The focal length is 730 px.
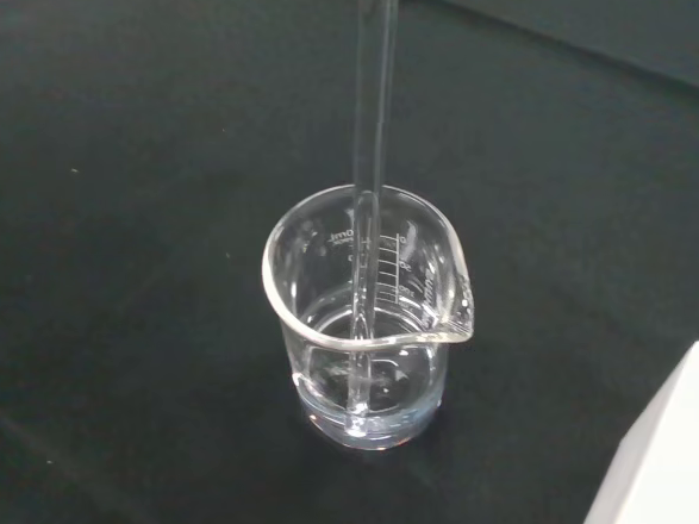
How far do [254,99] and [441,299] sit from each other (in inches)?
8.62

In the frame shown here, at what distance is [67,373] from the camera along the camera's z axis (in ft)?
1.084

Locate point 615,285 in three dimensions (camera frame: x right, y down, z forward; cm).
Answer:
(12.7, 1.1, 35.1)

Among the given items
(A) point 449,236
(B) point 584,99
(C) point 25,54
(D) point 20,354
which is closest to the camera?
(A) point 449,236

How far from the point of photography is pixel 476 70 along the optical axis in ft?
1.447

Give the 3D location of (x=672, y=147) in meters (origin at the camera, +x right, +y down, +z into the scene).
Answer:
(0.176, -0.063, 0.402)

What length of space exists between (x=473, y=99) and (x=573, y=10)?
0.354ft

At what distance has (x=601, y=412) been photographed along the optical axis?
314mm

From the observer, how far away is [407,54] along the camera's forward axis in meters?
0.452

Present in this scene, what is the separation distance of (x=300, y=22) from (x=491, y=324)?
0.248 meters

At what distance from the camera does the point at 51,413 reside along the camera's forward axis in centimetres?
31.9

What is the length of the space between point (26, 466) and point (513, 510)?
20.0cm

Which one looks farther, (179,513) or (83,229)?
(83,229)

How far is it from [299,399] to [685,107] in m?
0.278

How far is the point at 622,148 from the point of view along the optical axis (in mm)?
402

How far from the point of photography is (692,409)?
0.230 metres

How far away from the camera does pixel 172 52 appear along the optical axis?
0.457m

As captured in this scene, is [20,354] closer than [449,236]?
No

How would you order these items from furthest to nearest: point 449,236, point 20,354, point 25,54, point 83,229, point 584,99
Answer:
point 25,54
point 584,99
point 83,229
point 20,354
point 449,236

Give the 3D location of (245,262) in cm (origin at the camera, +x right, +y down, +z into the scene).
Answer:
(-5.2, 0.0, 36.3)

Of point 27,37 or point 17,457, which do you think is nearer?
point 17,457

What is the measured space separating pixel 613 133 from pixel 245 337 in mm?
233

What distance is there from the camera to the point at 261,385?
12.77 inches
